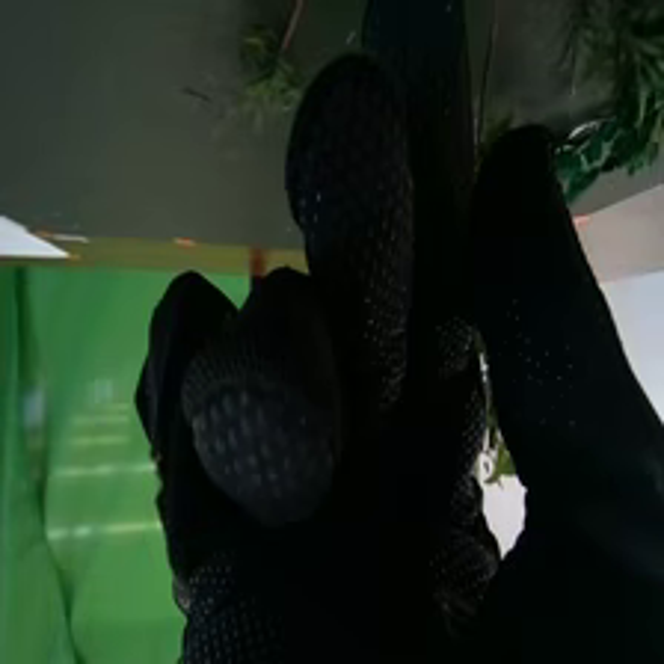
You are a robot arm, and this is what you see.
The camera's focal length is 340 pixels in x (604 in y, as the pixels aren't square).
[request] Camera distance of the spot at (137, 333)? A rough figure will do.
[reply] Depth: 1.18 m.
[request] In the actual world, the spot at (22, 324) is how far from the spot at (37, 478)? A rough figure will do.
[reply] Somewhere around 0.29 m.
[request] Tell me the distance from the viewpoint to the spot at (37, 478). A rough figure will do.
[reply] I'd say 1.10 m.
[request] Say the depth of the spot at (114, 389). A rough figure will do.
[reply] That's 1.16 m.
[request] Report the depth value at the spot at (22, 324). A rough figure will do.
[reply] Approximately 1.10 m.
